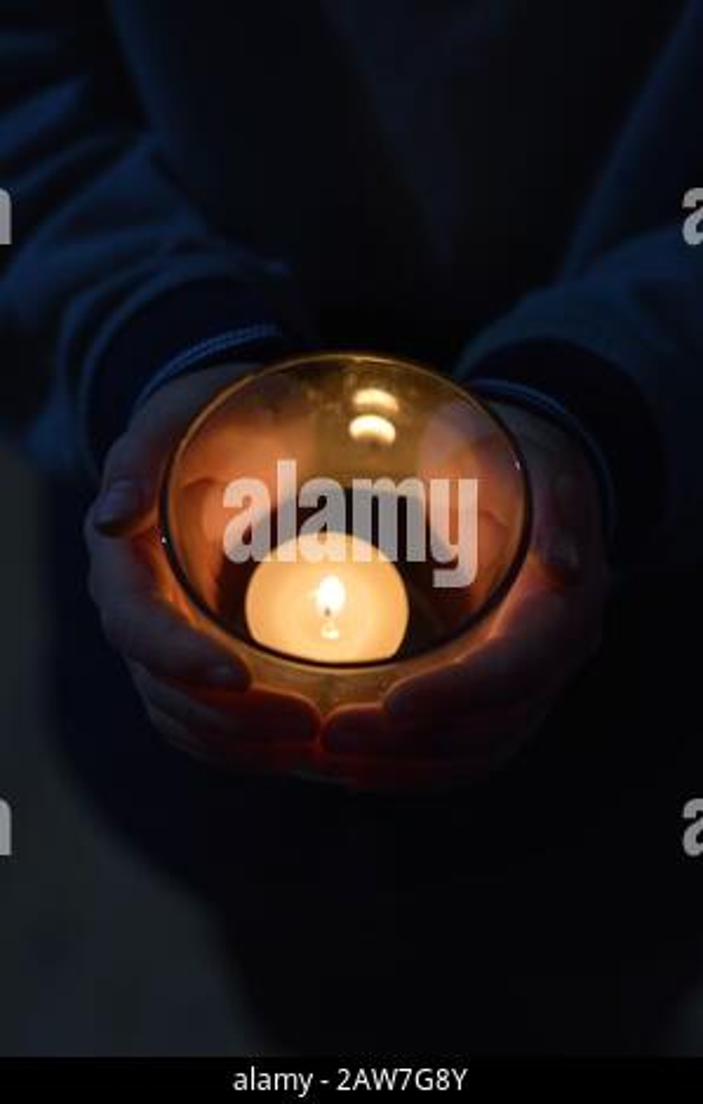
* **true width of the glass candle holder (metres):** 0.101
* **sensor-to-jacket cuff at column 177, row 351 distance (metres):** 0.589
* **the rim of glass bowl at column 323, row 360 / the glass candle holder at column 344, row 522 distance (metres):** 0.059
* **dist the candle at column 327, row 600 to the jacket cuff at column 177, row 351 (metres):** 0.120
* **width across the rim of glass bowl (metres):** 0.093
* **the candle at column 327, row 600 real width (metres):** 0.046
